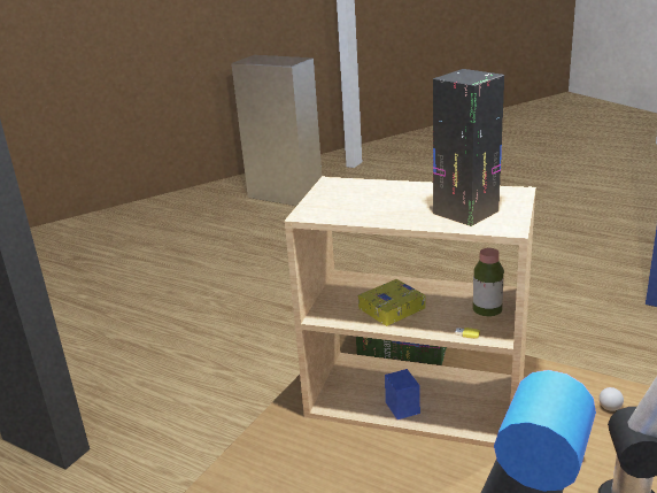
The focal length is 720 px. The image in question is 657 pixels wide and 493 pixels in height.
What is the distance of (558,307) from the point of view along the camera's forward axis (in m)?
2.68

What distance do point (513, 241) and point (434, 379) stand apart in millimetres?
417

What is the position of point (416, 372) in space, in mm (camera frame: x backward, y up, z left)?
(-1366, -238, -166)

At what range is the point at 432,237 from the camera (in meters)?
1.05

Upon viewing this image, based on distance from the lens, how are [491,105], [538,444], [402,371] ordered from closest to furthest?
[538,444] → [491,105] → [402,371]

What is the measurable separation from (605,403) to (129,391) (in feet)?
5.34

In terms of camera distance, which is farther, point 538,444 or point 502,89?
point 502,89

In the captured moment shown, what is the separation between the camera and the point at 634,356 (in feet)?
7.83

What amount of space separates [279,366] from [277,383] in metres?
0.10

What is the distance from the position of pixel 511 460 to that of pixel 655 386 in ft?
1.22

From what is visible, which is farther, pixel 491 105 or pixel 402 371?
pixel 402 371

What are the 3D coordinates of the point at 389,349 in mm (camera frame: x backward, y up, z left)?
(-1419, -203, -120)

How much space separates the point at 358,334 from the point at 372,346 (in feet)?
0.87

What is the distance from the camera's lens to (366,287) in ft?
4.23

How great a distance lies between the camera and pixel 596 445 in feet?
3.88

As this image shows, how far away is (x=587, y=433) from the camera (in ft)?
2.20

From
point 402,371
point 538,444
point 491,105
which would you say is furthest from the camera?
point 402,371

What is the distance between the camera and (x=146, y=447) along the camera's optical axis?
7.012 feet

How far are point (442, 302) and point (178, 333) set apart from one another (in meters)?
1.66

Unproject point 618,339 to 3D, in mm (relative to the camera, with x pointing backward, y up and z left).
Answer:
(-2476, -316, -987)

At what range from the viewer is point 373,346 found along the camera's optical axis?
1.43 metres

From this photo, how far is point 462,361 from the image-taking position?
1.41 m
